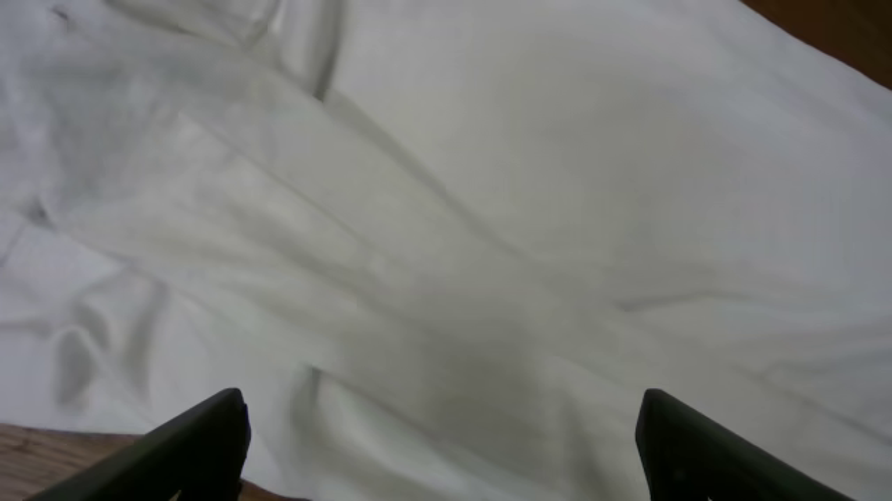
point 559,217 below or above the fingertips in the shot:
above
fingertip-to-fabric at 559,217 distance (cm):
13
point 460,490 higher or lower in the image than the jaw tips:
lower
